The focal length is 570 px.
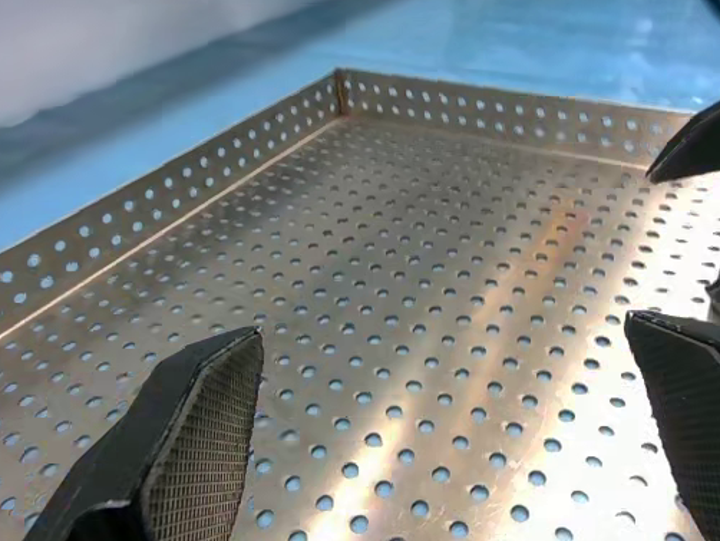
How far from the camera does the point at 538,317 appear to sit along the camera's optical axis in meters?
0.257

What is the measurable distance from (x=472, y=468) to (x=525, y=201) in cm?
18.0

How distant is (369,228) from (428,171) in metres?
0.076

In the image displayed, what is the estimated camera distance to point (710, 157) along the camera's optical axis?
243 mm

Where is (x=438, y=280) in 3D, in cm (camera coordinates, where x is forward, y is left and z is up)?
(28.5, -4.0, -0.5)

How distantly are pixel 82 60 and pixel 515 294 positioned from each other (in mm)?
524

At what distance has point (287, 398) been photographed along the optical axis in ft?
0.787

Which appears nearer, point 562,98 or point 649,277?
point 649,277

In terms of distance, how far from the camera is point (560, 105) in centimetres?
35.8

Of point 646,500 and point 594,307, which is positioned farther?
point 594,307

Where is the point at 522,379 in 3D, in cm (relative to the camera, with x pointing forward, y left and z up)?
(22.9, -6.7, -4.5)

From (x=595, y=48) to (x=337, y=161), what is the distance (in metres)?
0.305

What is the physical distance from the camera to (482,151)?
390mm

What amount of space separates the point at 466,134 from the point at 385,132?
63 millimetres

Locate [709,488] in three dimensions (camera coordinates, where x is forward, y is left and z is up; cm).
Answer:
(7.6, -4.9, -3.1)

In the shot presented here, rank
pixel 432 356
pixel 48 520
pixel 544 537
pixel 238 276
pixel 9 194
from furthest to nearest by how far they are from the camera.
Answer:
pixel 9 194 > pixel 238 276 > pixel 432 356 > pixel 544 537 > pixel 48 520

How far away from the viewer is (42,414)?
25.1 cm

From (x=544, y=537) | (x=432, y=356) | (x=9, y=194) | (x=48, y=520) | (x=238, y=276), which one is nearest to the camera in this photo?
(x=48, y=520)

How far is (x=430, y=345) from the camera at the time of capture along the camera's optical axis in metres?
0.251

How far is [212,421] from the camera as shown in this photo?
3.21 inches

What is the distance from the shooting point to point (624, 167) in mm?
348

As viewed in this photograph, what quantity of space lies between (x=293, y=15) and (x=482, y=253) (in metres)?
0.590

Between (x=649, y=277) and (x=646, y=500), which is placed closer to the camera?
(x=646, y=500)
